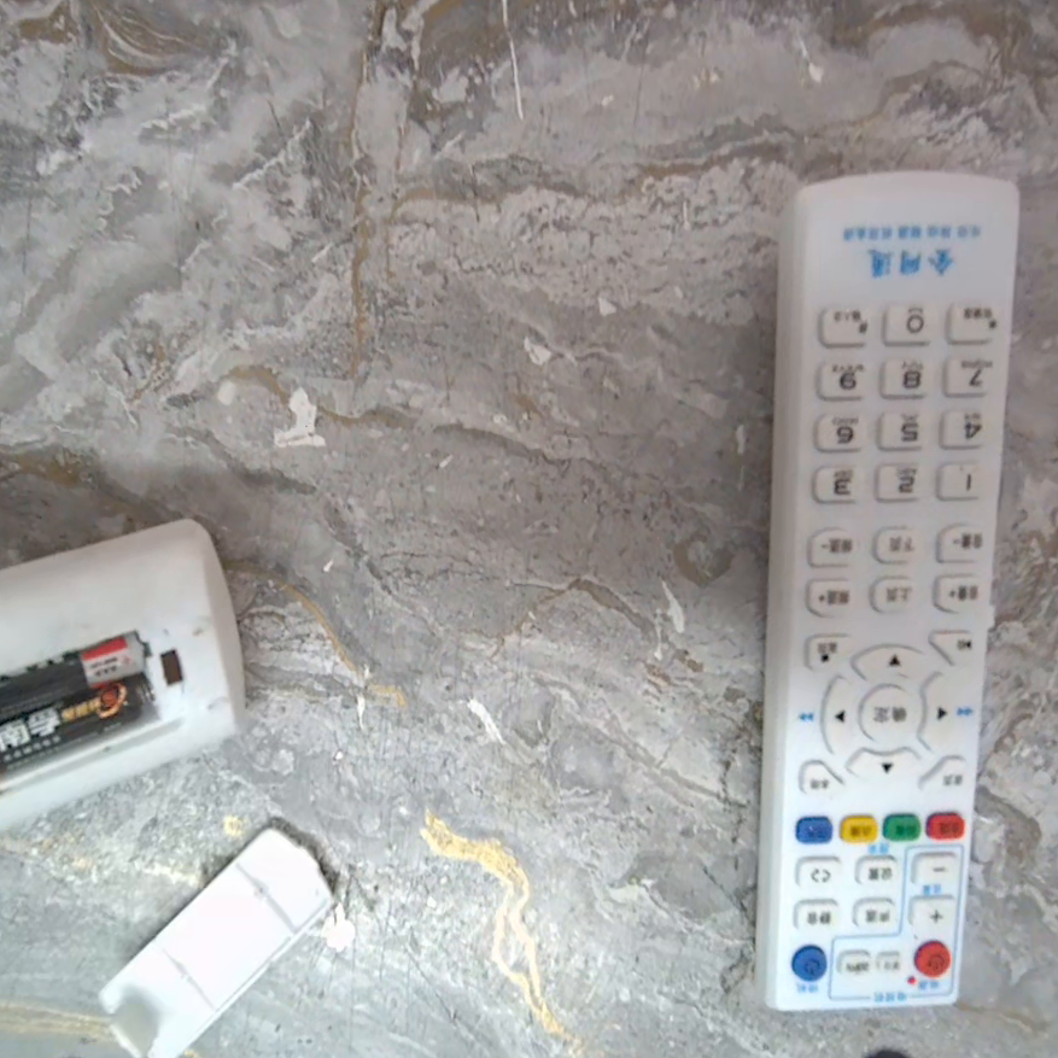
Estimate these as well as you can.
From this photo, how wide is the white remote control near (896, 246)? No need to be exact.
around 5 cm

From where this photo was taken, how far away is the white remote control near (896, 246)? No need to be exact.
around 17 cm

